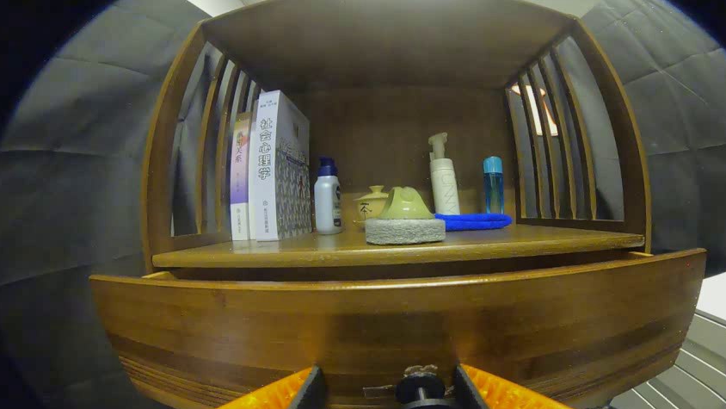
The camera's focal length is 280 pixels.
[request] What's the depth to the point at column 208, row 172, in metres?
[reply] 0.36m
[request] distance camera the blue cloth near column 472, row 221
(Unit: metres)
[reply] 0.38m
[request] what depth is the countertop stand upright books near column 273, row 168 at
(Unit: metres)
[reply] 0.36m
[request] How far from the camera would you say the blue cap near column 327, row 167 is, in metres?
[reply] 0.44m
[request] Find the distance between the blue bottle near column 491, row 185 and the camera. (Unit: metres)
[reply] 0.46m
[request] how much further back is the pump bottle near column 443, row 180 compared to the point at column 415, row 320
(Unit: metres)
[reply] 0.34m
